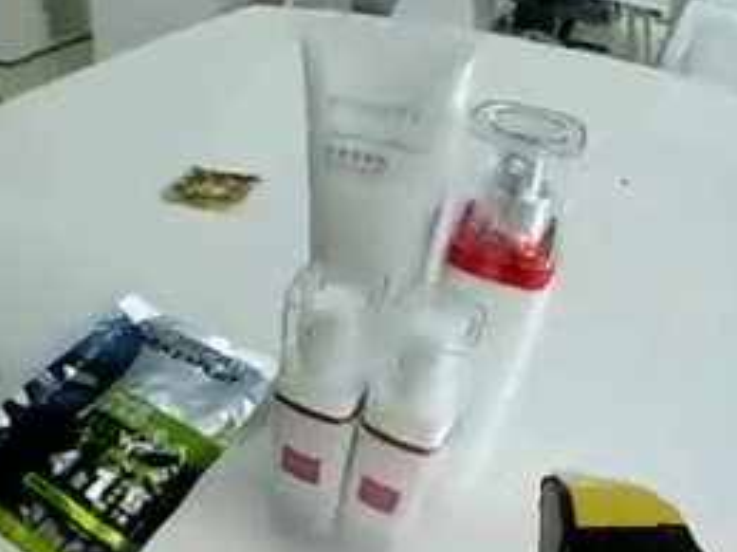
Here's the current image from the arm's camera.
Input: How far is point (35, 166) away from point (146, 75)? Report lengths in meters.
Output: 0.301 m
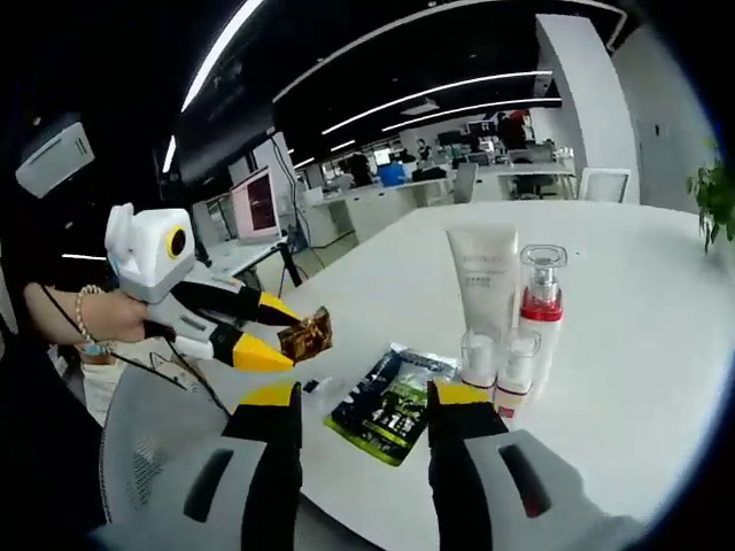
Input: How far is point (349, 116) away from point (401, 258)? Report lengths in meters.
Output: 4.985 m
